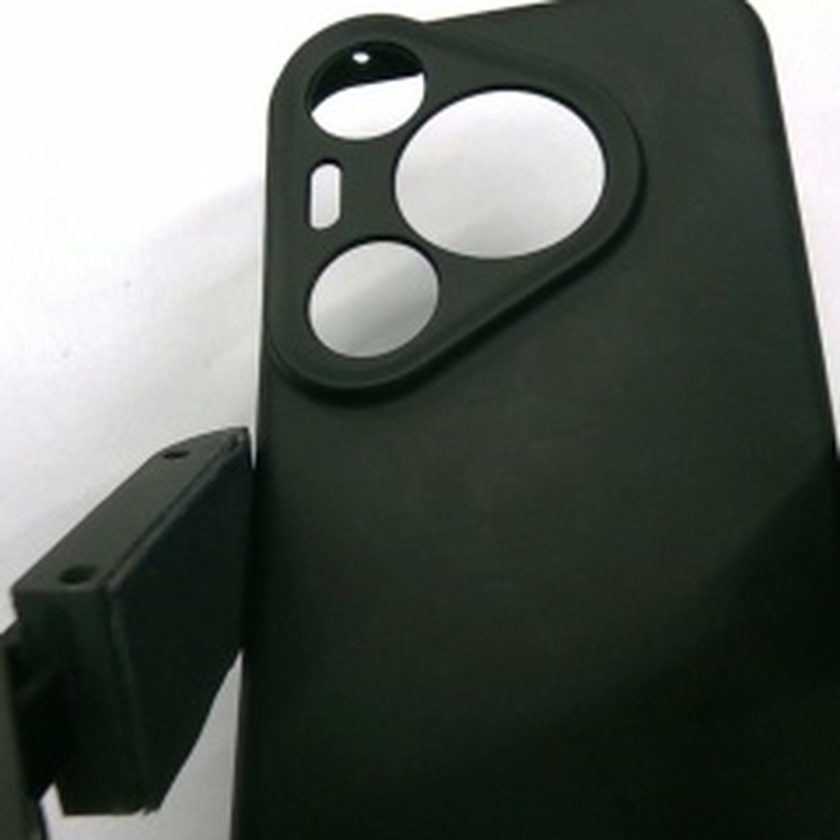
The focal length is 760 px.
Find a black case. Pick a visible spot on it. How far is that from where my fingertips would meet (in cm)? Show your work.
Where the fingertips would meet: at (547, 470), depth ≈ 11.4 cm
Black case: at (558, 659), depth ≈ 8.5 cm
Ahead = object depth − fingertip depth = 8.5 − 11.4 = -2.9 cm
Right of the fingertips ≈ -0.1 cm
Down from the fingertips ≈ 1.9 cm
Distance = √(ahead² + right² + down²) = √((-2.9)² + (-0.1)² + 1.9²) = 3.5 cm
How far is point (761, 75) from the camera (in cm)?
10.0
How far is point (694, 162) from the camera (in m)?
0.097
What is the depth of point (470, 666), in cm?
8.5
